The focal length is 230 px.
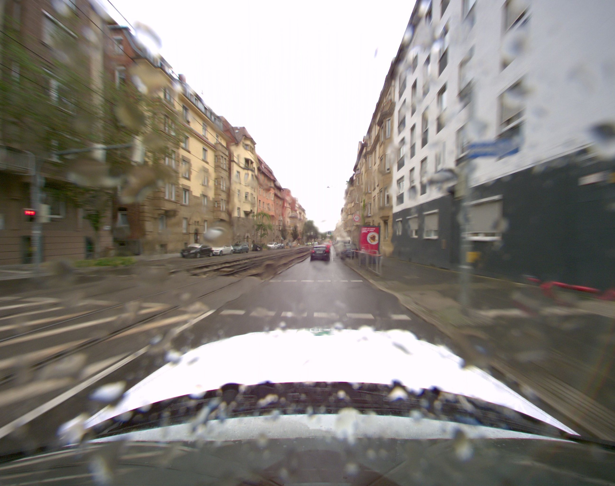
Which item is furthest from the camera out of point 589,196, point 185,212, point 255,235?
point 255,235

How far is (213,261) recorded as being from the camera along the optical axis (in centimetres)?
1733

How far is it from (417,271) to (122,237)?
2540cm

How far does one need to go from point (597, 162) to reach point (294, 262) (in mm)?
15460

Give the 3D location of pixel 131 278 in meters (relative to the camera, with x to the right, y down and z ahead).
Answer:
(-7.24, 1.46, 9.23)

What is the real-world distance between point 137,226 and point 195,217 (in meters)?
8.08

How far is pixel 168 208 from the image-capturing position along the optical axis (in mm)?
23358

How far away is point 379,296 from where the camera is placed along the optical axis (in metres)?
6.33

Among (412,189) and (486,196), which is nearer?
(486,196)

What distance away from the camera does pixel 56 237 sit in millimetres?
14638

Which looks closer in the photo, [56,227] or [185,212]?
[56,227]

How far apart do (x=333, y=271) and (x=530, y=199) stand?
814 cm

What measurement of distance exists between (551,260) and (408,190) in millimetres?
12034

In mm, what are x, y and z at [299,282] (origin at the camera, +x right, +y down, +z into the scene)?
(-469, 1531, 8676)

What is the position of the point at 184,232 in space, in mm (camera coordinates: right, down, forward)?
(-15118, -1047, 27222)

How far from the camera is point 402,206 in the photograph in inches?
725

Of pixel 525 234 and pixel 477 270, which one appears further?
pixel 477 270

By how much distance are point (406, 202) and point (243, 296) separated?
48.6 feet

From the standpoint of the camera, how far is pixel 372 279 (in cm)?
864

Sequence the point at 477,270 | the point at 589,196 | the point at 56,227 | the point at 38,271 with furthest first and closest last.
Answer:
the point at 56,227 > the point at 38,271 > the point at 477,270 > the point at 589,196

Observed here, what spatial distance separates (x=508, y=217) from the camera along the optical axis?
728 centimetres

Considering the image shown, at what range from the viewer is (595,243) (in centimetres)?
486

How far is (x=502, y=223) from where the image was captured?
24.7 feet
